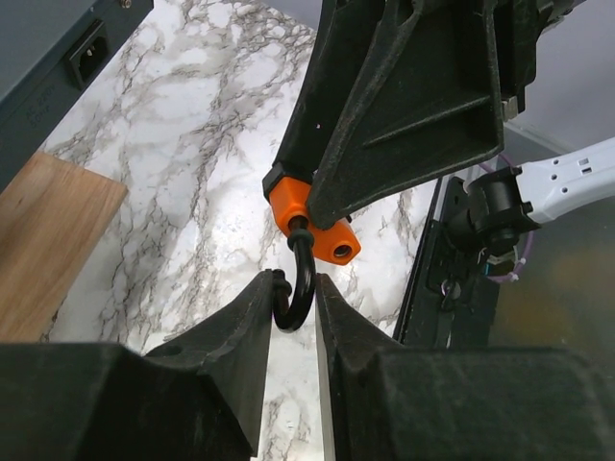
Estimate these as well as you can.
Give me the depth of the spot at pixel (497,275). 56.5 cm
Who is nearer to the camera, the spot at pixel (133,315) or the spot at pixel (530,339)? the spot at pixel (133,315)
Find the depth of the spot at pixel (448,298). 52.5 cm
